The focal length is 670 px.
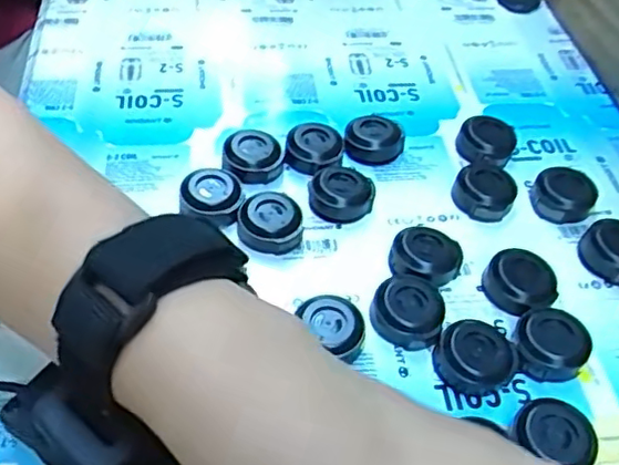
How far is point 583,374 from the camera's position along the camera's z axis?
0.273 m

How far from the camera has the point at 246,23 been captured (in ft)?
1.441

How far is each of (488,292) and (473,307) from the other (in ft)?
0.036

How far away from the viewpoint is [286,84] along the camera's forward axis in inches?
15.67

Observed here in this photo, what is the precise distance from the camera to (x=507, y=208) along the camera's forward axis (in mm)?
332

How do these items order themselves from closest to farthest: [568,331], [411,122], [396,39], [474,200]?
1. [568,331]
2. [474,200]
3. [411,122]
4. [396,39]

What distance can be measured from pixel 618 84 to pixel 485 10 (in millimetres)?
116

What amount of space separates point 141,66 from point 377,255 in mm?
190

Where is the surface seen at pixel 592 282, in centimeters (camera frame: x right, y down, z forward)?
(13.0, 2.3, 31.0)

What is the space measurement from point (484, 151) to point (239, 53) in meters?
0.162

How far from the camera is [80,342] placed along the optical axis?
170 mm

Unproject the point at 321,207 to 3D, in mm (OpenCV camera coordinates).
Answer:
(6, -12, 323)

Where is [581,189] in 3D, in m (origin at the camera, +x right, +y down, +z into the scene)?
(0.134, -0.021, 0.335)

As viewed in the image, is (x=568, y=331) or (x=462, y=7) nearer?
(x=568, y=331)

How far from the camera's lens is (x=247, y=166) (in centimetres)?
33.2

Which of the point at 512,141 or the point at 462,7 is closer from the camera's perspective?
the point at 512,141

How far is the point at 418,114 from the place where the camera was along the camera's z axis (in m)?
0.388

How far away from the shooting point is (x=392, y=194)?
342 mm

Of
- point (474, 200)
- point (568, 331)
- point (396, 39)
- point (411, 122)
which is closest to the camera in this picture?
point (568, 331)

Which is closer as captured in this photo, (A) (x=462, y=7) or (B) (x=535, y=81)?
(B) (x=535, y=81)

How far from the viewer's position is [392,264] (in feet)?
0.969

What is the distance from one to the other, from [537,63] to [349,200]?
0.623ft

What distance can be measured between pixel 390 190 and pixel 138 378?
0.208 m
